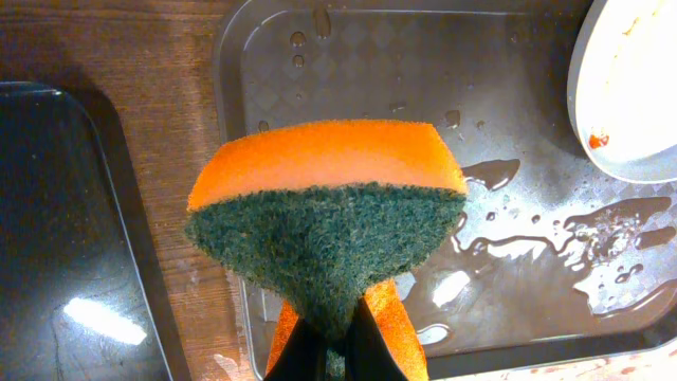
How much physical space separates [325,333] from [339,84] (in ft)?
0.536

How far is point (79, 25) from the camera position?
0.596ft

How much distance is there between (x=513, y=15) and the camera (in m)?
0.210

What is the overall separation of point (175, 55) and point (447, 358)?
1.043 feet

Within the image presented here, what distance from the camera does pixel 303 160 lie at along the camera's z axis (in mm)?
68

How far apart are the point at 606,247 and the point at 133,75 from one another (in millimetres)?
376

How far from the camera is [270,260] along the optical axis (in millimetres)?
75

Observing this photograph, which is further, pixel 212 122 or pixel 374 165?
pixel 212 122

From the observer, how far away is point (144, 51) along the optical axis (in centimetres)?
19.0

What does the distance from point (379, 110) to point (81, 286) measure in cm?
23.4

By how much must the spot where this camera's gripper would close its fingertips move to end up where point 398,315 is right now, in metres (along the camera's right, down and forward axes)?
(0.020, 0.006, 0.014)

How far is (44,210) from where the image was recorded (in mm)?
211

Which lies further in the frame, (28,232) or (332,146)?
(28,232)

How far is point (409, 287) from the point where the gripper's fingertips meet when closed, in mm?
193

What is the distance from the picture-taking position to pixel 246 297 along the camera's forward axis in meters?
0.255

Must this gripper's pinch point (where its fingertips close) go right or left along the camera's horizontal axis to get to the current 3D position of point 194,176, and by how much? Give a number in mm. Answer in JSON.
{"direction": "left", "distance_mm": 92}

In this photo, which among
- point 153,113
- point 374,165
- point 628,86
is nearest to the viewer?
point 374,165

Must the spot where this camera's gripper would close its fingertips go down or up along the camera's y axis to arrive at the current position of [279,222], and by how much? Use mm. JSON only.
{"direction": "up", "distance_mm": 27}

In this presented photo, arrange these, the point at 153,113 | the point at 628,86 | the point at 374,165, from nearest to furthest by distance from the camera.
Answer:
the point at 374,165
the point at 153,113
the point at 628,86

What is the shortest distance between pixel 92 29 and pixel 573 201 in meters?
0.342

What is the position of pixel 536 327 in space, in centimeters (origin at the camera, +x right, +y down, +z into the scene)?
(18.1, 12.5, 31.3)

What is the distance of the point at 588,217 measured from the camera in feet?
0.905

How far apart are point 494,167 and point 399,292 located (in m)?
0.120

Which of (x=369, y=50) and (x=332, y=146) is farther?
(x=369, y=50)

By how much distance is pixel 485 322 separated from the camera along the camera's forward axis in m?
0.301

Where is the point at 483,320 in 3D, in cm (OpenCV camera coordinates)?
(12.6, 11.3, 29.9)

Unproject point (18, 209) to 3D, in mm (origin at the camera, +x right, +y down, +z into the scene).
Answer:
(-197, 11, 209)
